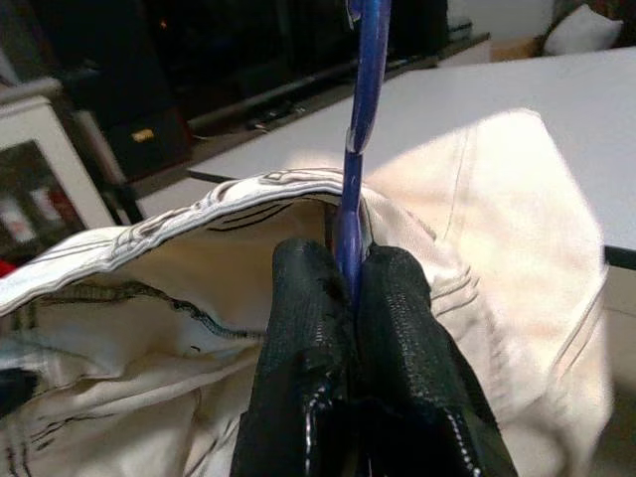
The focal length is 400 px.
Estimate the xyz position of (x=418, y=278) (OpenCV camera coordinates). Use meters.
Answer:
(0.020, 0.009, 0.082)

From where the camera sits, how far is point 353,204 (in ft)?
0.314

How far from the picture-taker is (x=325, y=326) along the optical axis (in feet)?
0.212

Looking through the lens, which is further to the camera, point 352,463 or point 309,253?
point 309,253

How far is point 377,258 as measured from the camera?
3.44 inches

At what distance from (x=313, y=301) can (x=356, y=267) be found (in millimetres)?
23

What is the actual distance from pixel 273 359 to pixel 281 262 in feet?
0.084

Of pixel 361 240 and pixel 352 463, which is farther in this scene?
pixel 361 240

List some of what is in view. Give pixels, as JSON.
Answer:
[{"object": "blue hanger", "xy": [363, 128]}]

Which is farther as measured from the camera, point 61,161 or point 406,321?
point 61,161

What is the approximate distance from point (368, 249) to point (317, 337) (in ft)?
0.124

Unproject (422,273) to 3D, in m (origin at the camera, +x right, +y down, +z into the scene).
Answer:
(0.022, 0.009, 0.086)

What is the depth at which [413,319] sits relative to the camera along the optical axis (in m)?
0.068

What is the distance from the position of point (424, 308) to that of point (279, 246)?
37 mm

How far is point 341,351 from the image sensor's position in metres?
0.062

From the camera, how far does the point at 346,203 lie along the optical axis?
0.315 ft

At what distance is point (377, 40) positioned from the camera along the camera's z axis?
0.250 feet

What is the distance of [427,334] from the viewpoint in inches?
2.57
